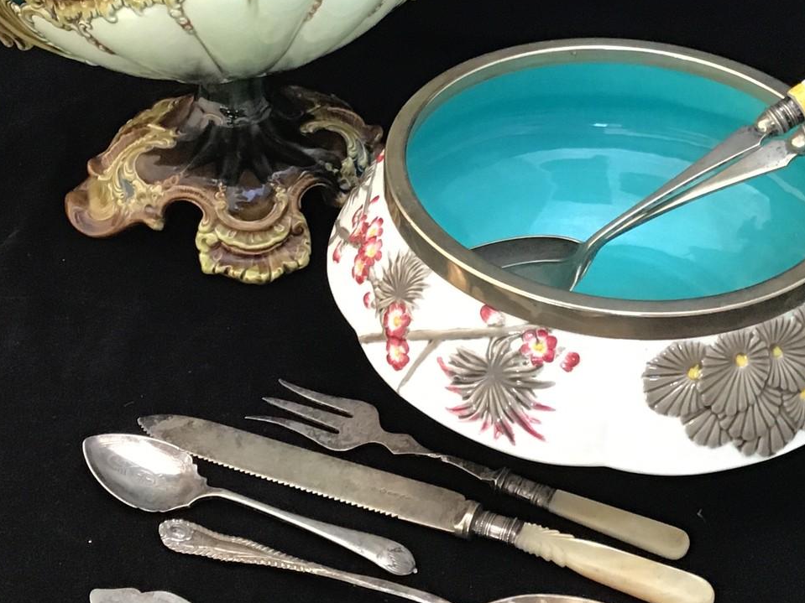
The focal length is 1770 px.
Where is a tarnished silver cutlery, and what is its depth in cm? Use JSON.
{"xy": [431, 509], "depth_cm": 67.1}
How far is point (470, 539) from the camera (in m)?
0.671
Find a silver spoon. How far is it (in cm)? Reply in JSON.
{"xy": [760, 153], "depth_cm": 71.6}
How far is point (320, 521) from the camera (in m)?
0.677
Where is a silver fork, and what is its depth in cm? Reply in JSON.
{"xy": [366, 428], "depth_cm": 71.3}
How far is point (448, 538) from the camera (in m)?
0.674
